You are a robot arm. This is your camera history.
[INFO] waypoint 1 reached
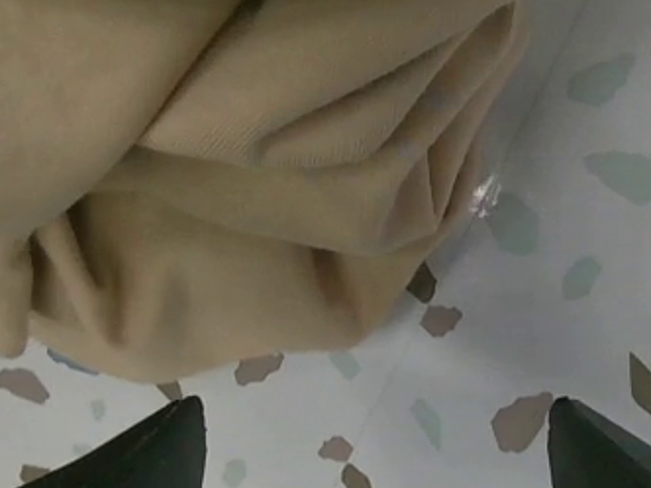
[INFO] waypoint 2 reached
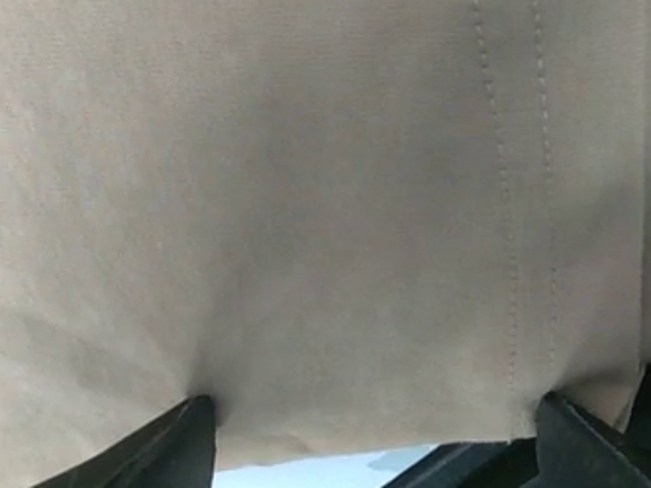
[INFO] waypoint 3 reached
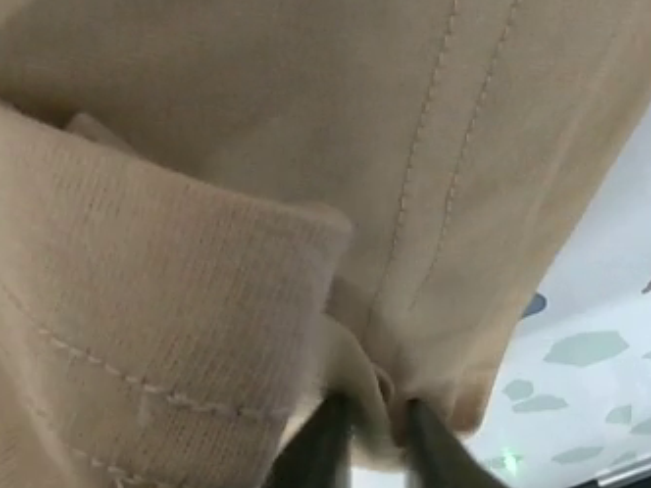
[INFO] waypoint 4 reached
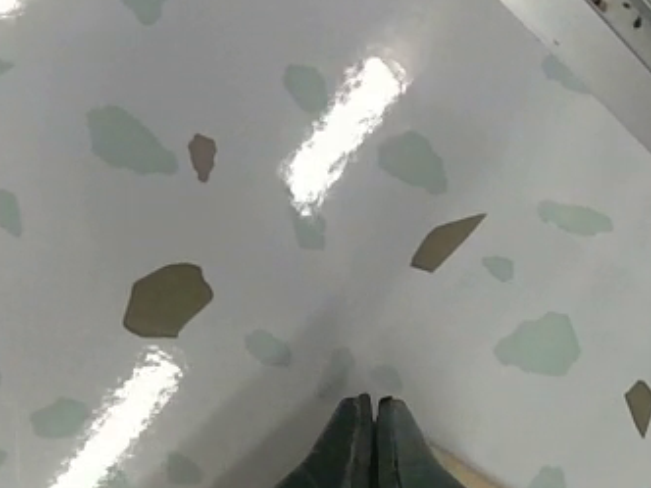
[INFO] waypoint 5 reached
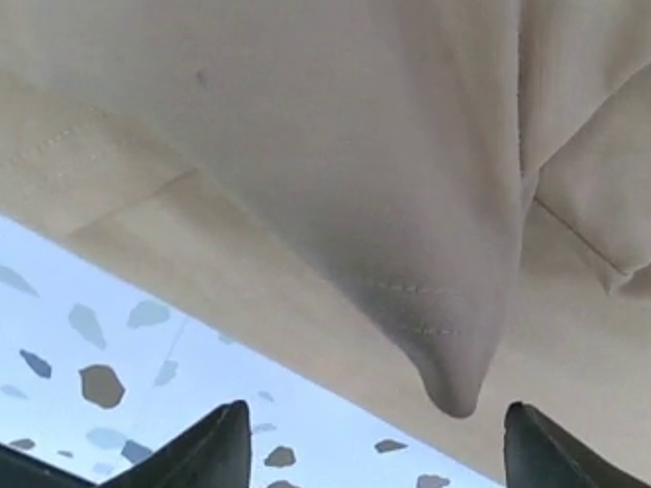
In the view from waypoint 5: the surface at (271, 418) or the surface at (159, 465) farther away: surface at (271, 418)
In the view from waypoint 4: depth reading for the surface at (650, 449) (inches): 8
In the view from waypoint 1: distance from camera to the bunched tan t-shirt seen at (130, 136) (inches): 5
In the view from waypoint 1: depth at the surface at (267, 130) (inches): 5
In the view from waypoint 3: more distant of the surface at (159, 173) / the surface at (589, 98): surface at (589, 98)
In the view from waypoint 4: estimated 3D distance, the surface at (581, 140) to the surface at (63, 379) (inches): 5
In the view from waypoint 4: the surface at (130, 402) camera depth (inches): 6
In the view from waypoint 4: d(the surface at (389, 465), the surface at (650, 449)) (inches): 5
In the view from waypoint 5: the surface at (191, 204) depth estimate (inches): 7
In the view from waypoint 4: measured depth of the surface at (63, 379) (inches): 6
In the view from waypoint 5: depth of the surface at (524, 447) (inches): 5
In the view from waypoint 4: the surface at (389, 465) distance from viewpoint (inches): 4
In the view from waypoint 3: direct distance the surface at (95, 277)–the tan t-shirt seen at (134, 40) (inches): 1
